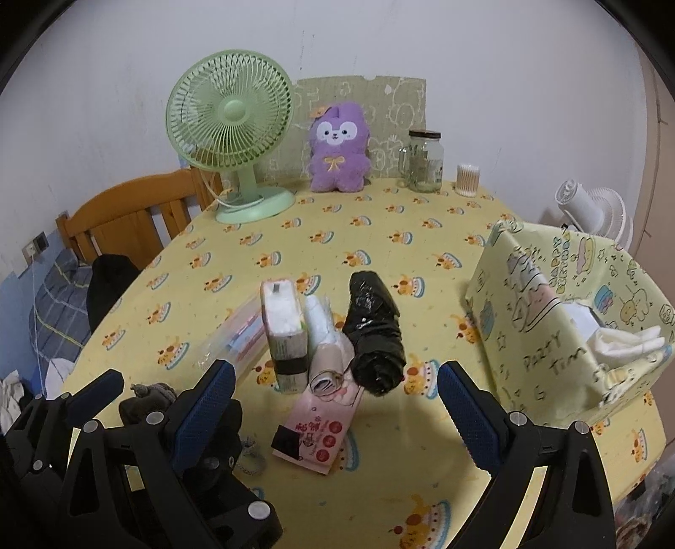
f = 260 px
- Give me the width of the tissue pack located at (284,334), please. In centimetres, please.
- 2.3 centimetres
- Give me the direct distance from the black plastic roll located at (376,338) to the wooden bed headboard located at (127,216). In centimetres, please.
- 92.2 centimetres
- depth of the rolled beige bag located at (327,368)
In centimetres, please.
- 16.3 centimetres
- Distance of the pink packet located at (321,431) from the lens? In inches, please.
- 6.0 inches
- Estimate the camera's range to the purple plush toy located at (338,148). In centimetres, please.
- 48.6 centimetres
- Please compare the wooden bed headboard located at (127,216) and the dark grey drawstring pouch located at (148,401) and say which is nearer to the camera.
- The dark grey drawstring pouch
